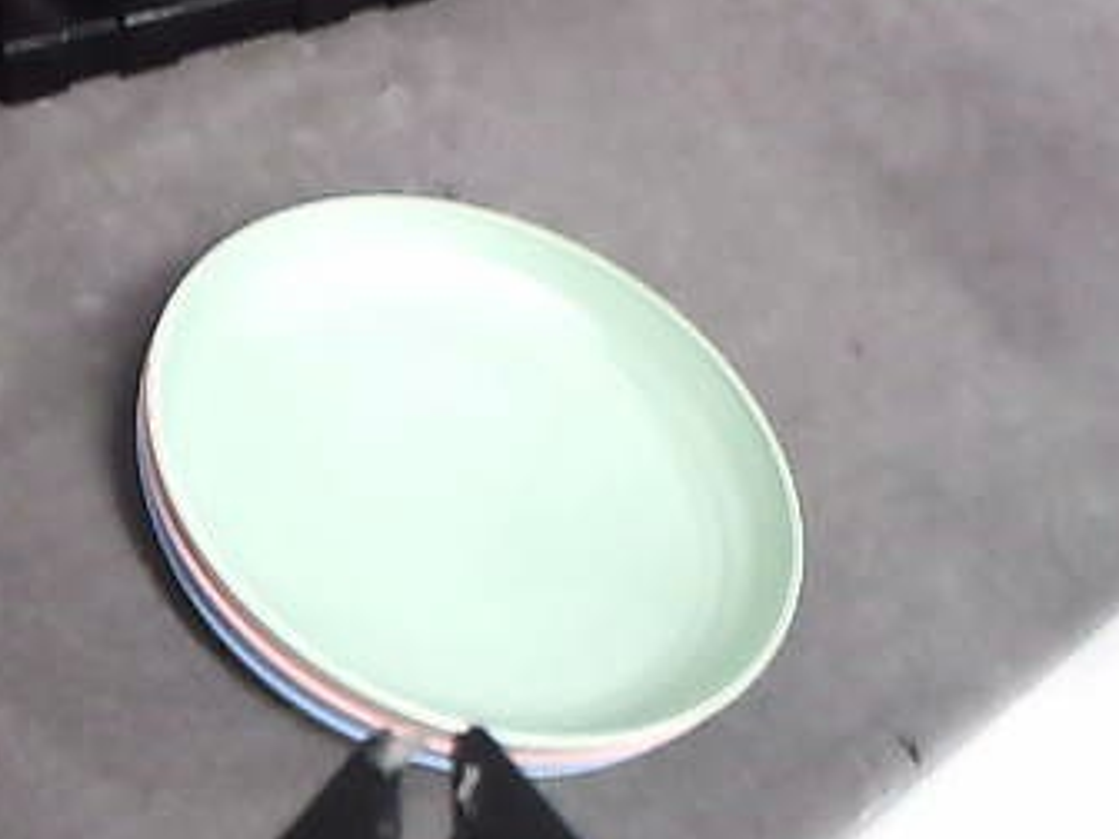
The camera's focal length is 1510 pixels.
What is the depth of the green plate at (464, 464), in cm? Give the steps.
Actual size ≈ 20.6 cm
Edge pixels: (162, 316), (784, 627)
Size in pixels = sqrt((784 - 162)^2 + (627 - 316)^2) = 695 px
Distance = focal length * actual size / size in pixels = 1510 * 20.6 / 695 = 44.8 cm
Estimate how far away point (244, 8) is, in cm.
55.2
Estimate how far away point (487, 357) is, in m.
0.506
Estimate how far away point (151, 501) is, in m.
0.422
